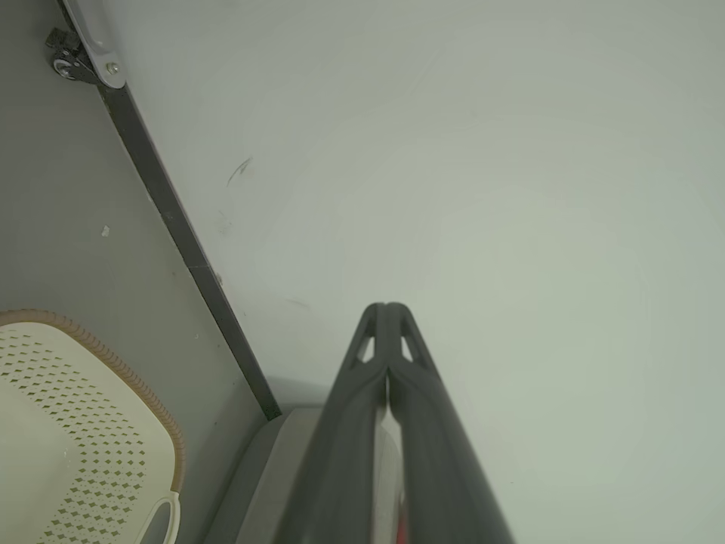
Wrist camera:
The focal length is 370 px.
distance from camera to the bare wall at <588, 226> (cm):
51.7
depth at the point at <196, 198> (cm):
63.2
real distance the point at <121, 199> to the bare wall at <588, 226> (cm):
72.1
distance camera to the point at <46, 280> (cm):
48.7
